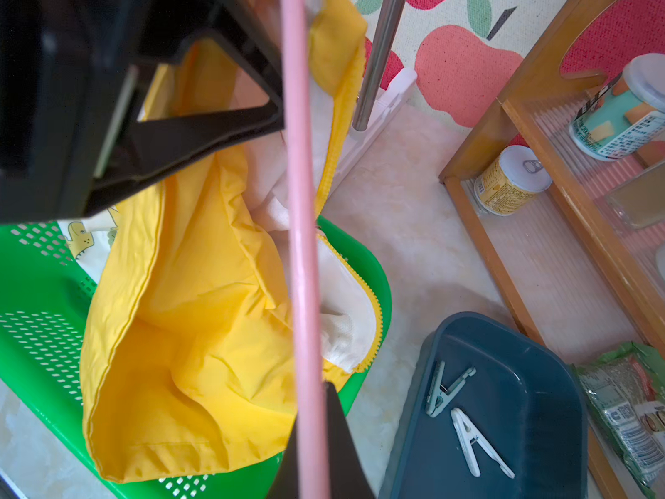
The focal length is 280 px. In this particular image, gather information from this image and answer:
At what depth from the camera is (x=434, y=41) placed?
0.473 meters

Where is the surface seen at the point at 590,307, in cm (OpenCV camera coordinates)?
(37.1, 7.8, 43.0)

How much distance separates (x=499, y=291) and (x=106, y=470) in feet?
1.503

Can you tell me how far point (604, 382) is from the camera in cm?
35.0

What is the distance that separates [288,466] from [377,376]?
309 millimetres

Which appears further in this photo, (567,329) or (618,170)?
(567,329)

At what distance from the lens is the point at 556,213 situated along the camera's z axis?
482 millimetres

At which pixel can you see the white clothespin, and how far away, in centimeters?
(474,436), 32.9 centimeters

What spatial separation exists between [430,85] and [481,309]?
38.5 centimetres

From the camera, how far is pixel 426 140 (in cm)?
51.0

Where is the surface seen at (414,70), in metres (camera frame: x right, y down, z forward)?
(0.148, -0.305, 0.512)

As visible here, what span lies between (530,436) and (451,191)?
0.309m

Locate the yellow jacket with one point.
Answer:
(192, 301)

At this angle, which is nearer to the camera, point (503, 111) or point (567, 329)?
point (503, 111)

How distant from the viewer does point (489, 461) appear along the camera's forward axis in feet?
1.089

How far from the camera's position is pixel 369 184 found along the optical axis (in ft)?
1.488

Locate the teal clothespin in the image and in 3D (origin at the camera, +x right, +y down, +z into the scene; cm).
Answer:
[442,393], at (12.6, 15.6, 33.9)

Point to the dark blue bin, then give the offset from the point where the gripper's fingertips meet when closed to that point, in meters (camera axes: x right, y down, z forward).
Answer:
(540,433), offset (0.238, 0.145, 0.239)

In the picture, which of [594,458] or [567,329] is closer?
[594,458]

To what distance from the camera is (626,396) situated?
34.4 cm

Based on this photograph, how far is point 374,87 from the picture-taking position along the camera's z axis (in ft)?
1.150
